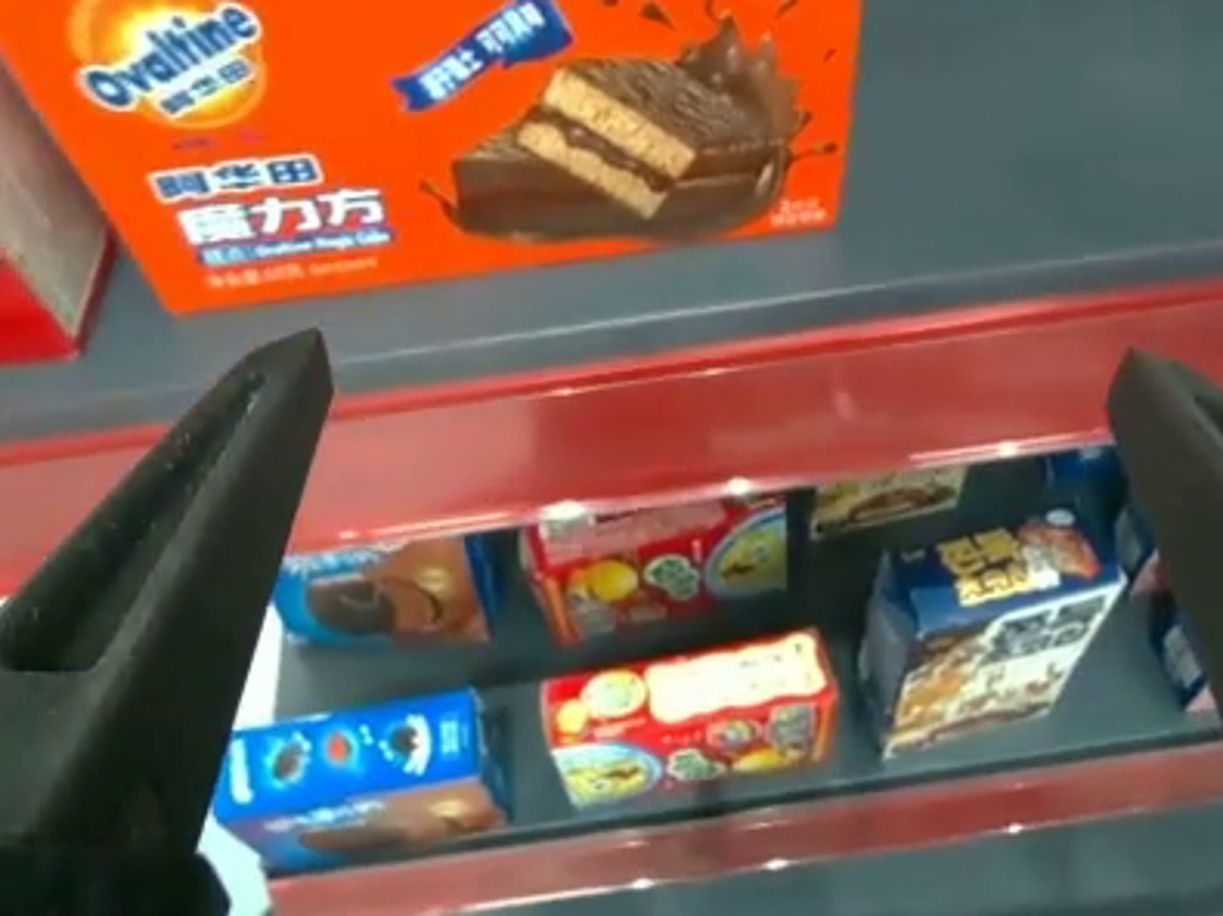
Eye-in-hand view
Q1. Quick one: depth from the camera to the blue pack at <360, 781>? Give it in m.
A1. 0.496 m

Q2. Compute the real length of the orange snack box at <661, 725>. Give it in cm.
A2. 14.4 cm

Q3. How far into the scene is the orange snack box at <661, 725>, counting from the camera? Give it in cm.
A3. 50.8 cm

